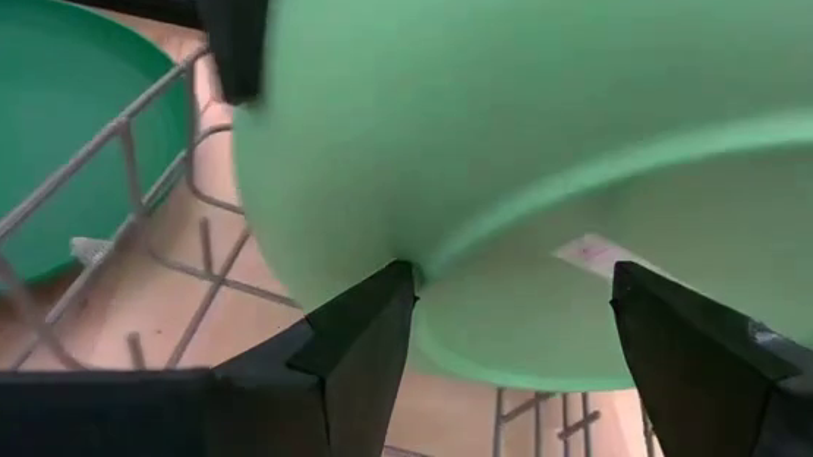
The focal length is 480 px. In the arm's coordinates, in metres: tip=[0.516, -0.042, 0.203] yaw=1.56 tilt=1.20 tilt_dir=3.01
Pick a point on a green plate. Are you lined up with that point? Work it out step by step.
Green plate: at (78, 63)
Spot straight below the gripper: (516, 275)
Error right in the image ≈ -0.257 m
Error up in the image ≈ 0.239 m
Image right, in the arm's axes = (cos(yaw), sin(yaw)) = (cos(1.56), sin(1.56)) = (0.011, 1.000)
Image up, in the arm's axes = (-sin(yaw), cos(yaw)) = (-1.000, 0.011)
Move = error right × image right + error up × image up = -0.257 × (0.011, 1.000) + 0.239 × (-1.000, 0.011) = (-0.242, -0.254) m
Target = tip + move = (0.516, -0.042) + (-0.242, -0.254) = (0.274, -0.296) m
Length of the move = √((-0.242)² + (-0.254)²) = 0.351 m
Lined up (within 0.02 m)? 0.351 ≥ 0.02, so no
